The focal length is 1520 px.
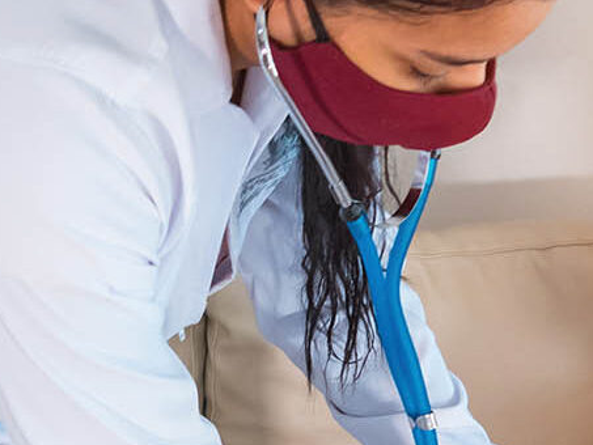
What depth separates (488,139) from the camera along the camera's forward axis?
2.11 metres

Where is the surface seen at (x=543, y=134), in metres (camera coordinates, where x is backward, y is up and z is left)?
(-2.11, 0.12, -0.35)

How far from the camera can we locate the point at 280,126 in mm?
1237

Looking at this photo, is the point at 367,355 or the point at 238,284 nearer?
the point at 367,355

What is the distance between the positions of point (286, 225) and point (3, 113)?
1.72ft

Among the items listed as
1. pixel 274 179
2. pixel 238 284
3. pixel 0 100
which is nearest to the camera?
pixel 0 100

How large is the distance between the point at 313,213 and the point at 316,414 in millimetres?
579

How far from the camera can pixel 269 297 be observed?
1.44m

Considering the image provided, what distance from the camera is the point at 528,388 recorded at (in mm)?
1873

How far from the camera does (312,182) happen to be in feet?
4.39

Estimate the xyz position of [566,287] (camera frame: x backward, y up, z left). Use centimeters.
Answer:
(-190, -8, -34)

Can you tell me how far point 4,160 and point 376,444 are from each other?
0.65m

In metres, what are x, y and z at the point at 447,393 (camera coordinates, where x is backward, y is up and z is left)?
(-1.41, -0.16, -0.14)

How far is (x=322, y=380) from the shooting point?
1463 mm

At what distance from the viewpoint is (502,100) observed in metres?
2.09

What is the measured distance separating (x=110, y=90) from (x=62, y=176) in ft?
0.23

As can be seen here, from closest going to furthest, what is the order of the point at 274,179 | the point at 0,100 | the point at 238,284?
the point at 0,100
the point at 274,179
the point at 238,284

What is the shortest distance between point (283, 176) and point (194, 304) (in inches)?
7.5

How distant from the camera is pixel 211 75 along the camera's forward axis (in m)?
1.03

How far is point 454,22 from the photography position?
918 mm

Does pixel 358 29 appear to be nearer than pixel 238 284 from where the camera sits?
Yes

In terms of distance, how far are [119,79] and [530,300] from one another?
1.04 meters

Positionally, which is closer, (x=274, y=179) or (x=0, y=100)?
(x=0, y=100)
